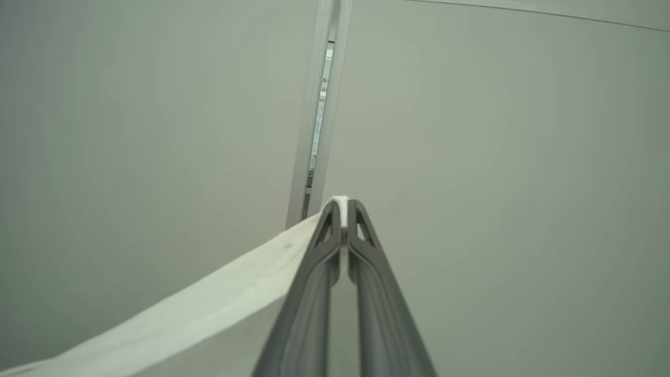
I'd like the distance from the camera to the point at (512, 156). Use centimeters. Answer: I'd estimate 60.6 centimeters.
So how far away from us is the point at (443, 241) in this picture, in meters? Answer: Approximately 0.622 meters.
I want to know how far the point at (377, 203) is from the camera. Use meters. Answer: Close to 0.637 meters.
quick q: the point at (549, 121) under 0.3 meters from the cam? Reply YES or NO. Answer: NO
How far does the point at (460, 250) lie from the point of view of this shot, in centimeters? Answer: Roughly 61.7 centimeters from the viewpoint.
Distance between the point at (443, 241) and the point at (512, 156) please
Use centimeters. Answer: Roughly 25.8 centimeters in a straight line.
